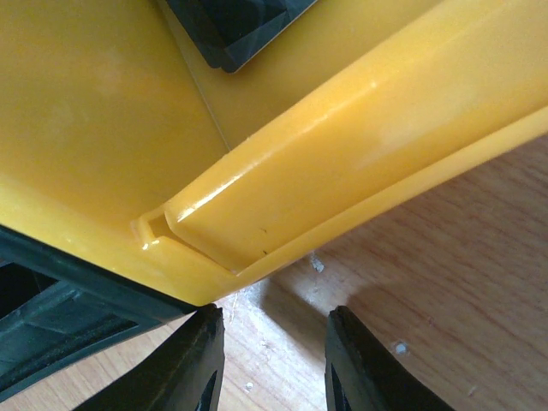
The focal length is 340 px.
Where does the yellow plastic bin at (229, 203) lie vertically with respect to the gripper's line of approach, according to the wrist camera in cm? Round it.
5 cm up.
How far left or right should I steer the arm to line up with the yellow plastic bin in cm? Round it.
1 cm to the left.
